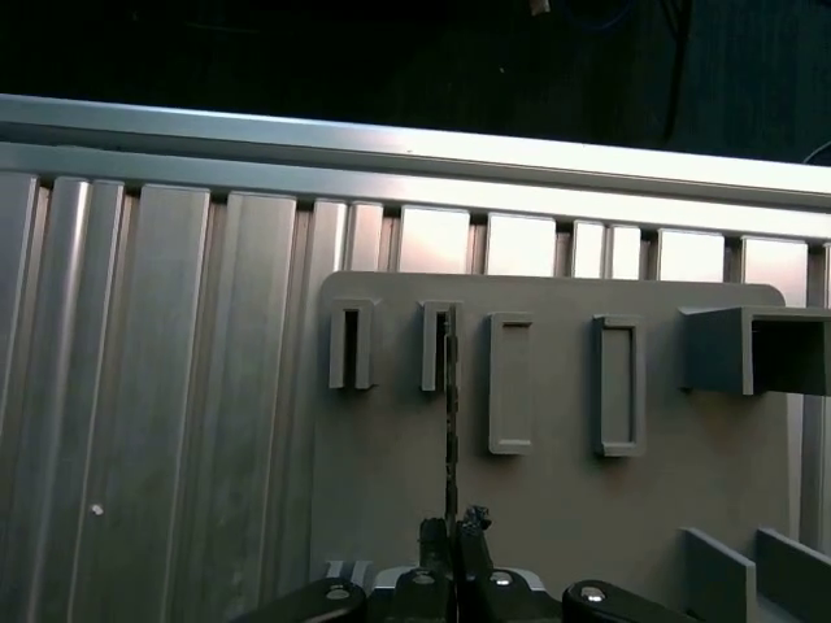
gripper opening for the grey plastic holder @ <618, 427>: 20 mm
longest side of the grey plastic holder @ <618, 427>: 58 mm
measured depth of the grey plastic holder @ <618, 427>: 214 mm
